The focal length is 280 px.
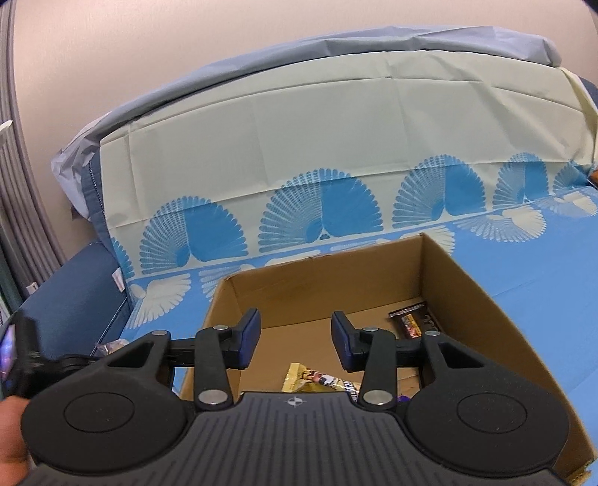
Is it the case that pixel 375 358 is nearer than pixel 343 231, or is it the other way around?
pixel 375 358

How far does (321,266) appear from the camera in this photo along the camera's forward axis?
13.89 inches

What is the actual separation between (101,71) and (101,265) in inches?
23.56

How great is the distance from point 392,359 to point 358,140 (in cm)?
55.4

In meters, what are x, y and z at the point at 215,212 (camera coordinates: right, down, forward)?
(-0.174, -0.082, 0.578)

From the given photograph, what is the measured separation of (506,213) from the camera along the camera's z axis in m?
0.546

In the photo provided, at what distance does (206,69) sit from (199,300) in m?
0.518

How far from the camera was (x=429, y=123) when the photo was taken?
0.535m

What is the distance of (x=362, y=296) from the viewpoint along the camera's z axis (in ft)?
1.230

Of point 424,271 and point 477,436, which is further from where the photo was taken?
point 424,271

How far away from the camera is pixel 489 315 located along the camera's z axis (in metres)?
0.205

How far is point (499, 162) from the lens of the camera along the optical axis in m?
0.552

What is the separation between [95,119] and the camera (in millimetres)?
617

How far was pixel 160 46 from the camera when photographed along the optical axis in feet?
1.817

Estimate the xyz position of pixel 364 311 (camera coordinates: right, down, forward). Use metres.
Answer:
(0.097, 0.087, 0.382)

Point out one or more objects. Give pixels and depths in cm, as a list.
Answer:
- dark bar wrapper [411,322]: 31.8 cm
- cardboard box [470,310]: 24.0 cm
- yellow packet [317,379]: 26.2 cm

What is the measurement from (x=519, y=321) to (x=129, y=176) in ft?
2.624

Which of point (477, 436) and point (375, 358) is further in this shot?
point (375, 358)
